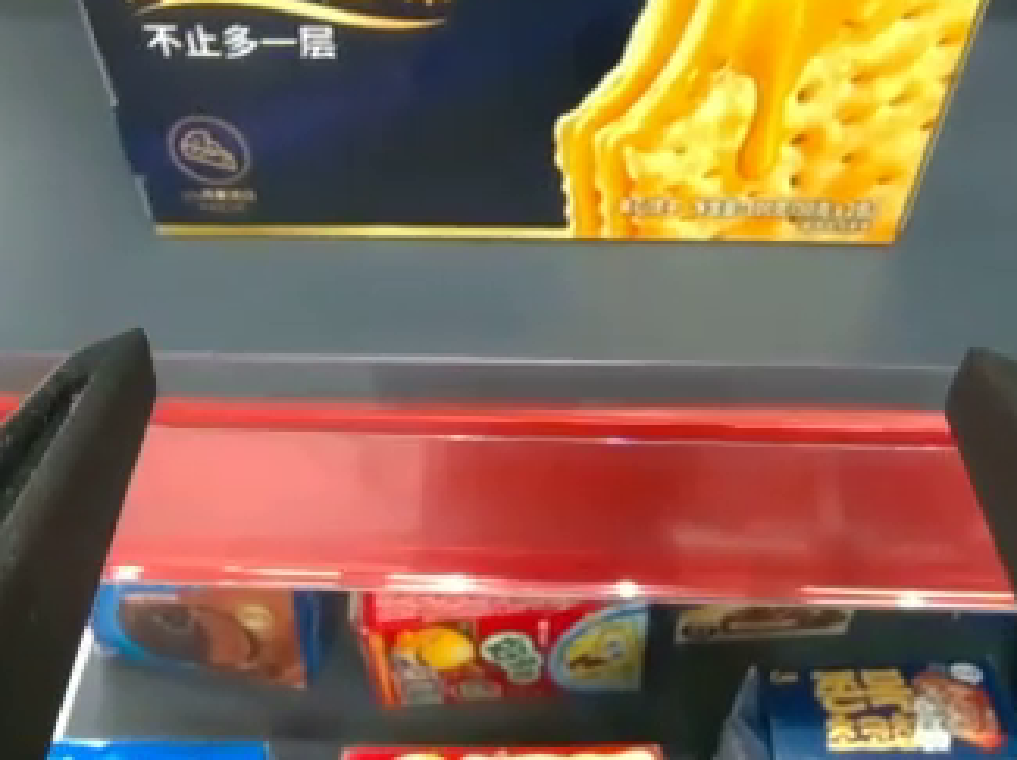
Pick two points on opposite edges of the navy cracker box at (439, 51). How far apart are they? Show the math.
Physical size ≈ 14.9 cm
Endpoints: (98, 51), (965, 51)
Size in pixels = 965 − 98 = 867 px
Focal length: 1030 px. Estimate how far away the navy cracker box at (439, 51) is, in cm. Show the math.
Depth = focal length × physical size ÷ size in pixels = 1030 × 14.9 ÷ 867 = 17.7 cm
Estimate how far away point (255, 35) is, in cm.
17.5
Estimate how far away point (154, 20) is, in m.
0.174
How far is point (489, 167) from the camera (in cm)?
19.4
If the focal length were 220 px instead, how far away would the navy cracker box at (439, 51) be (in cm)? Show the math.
Depth = focal length × physical size ÷ size in pixels = 220 × 14.9 ÷ 867 = 3.8 cm
